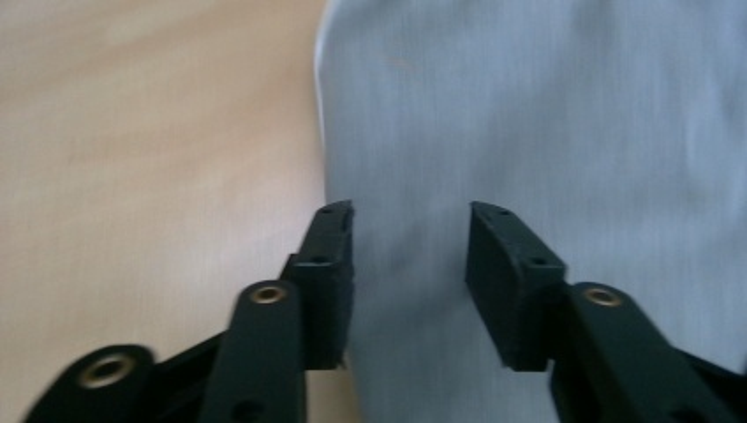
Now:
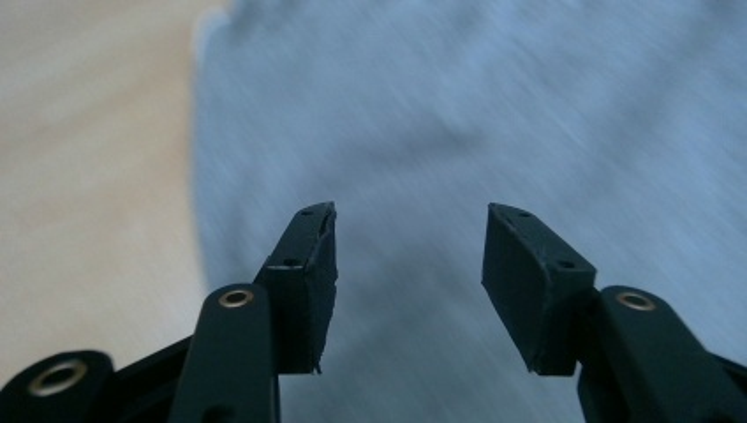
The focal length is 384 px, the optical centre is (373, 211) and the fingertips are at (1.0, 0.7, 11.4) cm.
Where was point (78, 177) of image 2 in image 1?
[143, 108]
